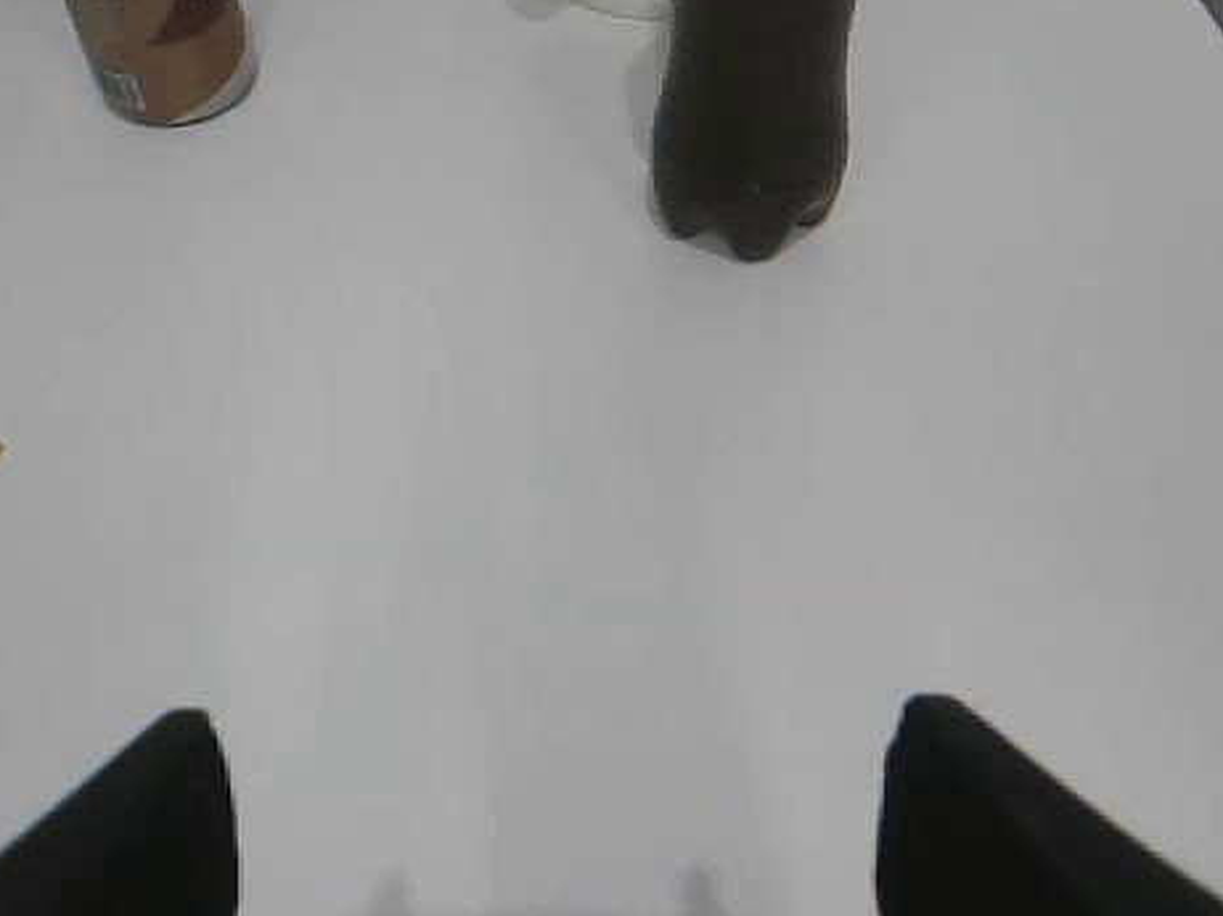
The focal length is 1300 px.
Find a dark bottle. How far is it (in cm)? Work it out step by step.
Position in the image: (747, 138)
Endpoints: (662, 93), (845, 107)
Apparent size = √((845 − 662)² + (107 − 93)²) = 184 px
True size ≈ 5.1 cm
Depth = focal length × true size / apparent size = 1300 × 5.1 / 184 = 36.0 cm
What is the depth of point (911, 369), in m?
0.371
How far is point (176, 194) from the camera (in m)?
0.423
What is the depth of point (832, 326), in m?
0.382
